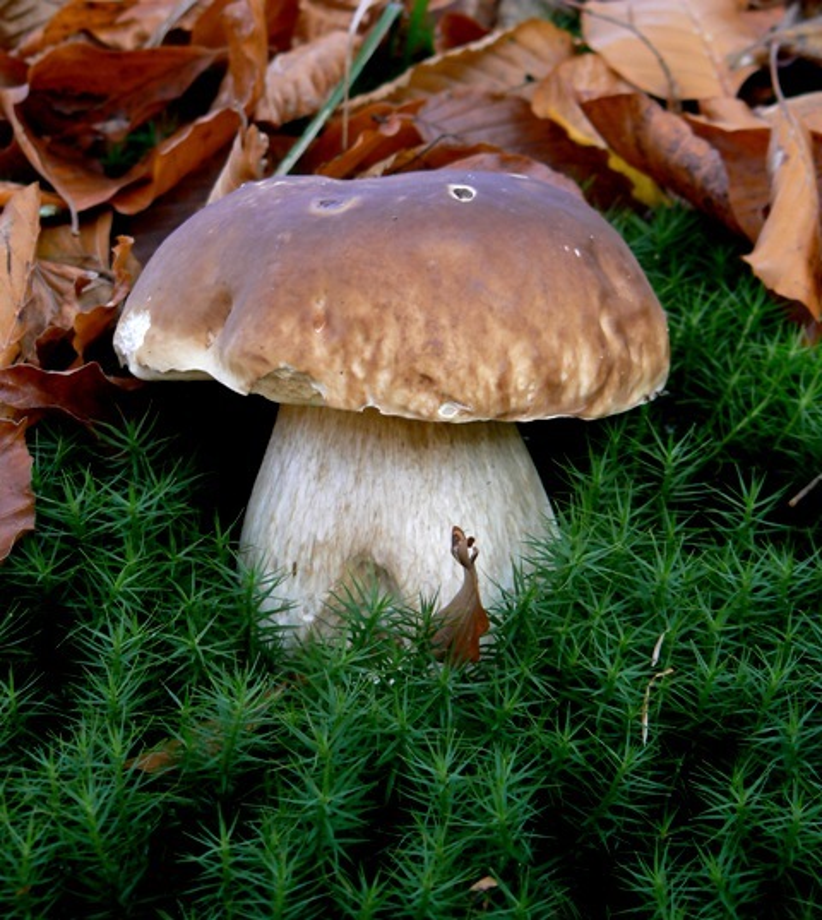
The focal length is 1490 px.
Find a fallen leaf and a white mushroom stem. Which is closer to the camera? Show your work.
Fallen leaf: pixel (483, 65), depth ≈ 44.7 cm
White mushroom stem: pixel (386, 509), depth ≈ 31.3 cm
Compare the depths: 31.3 < 44.7
Closer: white mushroom stem
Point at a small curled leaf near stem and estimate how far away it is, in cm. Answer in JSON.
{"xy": [461, 609], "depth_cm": 29.1}
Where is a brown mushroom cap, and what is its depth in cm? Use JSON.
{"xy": [403, 298], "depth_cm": 28.0}
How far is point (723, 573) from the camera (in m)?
0.315
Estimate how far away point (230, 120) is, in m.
0.391
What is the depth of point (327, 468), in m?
0.317
